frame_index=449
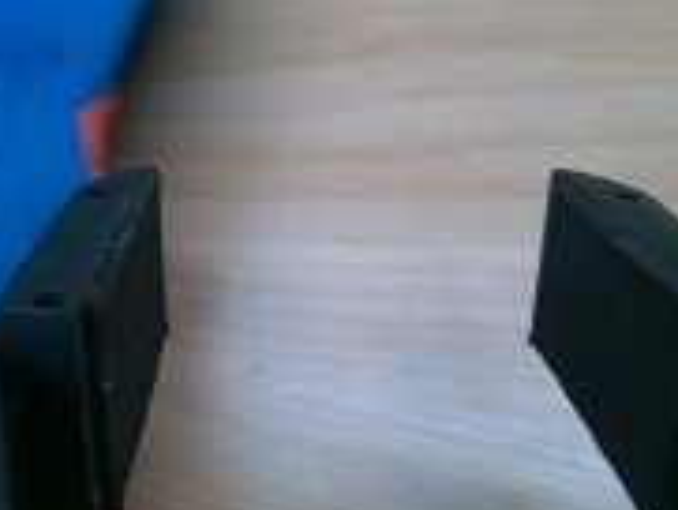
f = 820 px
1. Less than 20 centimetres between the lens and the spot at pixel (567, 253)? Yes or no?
Yes.
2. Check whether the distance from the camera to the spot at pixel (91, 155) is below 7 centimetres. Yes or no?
No.
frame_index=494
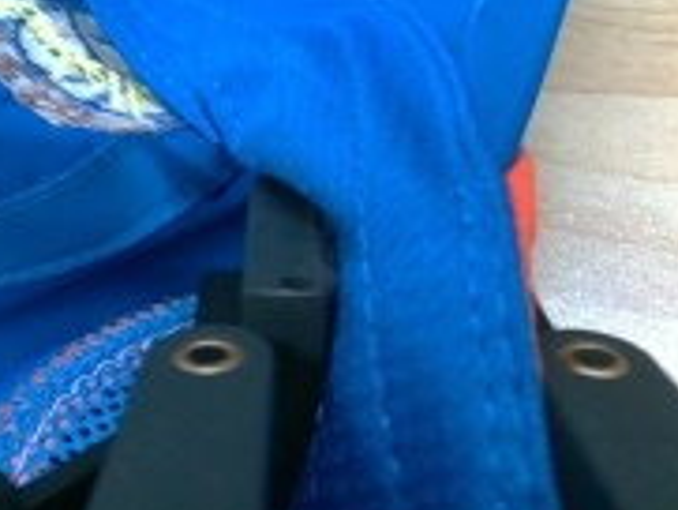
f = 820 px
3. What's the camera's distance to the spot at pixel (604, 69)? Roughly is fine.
Approx. 14 centimetres.
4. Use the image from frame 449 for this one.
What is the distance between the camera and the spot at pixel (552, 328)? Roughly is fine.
Approx. 10 centimetres.
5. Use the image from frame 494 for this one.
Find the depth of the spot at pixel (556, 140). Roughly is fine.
Approx. 14 centimetres.
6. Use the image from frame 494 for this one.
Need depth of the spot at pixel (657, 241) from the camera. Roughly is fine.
Approx. 13 centimetres.
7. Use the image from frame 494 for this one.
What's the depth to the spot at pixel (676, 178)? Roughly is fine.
Approx. 13 centimetres.
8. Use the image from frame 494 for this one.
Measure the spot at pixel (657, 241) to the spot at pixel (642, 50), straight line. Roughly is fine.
Approx. 4 centimetres.
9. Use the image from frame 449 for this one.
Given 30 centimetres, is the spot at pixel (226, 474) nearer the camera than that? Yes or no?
Yes.
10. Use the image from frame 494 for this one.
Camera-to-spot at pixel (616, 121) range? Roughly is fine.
Approx. 14 centimetres.
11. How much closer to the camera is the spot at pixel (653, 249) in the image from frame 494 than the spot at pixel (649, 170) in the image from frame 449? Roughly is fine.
4 centimetres.
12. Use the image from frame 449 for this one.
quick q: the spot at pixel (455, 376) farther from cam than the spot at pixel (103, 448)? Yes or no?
Yes.
